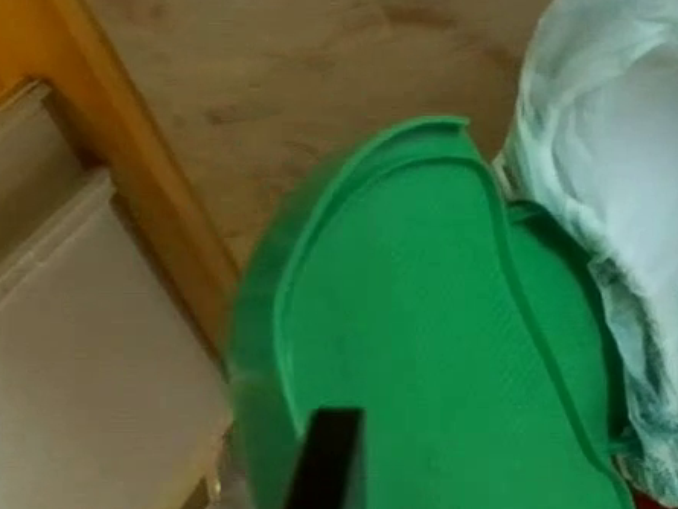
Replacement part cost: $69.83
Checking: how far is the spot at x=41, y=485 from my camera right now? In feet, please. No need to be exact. It's 7 feet away.
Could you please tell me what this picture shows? A curved green plastic object with a raised rim sits beside a crumpled white plastic bag, with an orange-brown strip and pale panels to the left.
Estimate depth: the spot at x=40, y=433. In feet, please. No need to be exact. Roughly 7 feet.
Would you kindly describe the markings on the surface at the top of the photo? It is mottled, with darker brown patches on a lighter brown background.
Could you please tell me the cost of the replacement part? $69.83
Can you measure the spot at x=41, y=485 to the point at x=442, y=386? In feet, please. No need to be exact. Looks like 7 feet.
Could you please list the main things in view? Green plastic object, white plastic bag, orange-brown strip, pale panels
